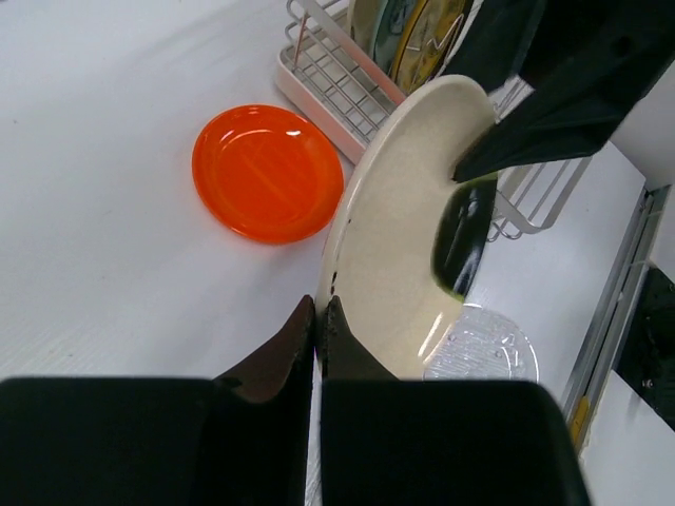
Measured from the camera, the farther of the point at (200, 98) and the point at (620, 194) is the point at (620, 194).
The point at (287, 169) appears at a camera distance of 42.7 cm.
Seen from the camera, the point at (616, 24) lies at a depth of 16.2 cm.
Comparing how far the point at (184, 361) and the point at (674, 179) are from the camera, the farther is the point at (674, 179).
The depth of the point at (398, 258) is 19.6 cm.
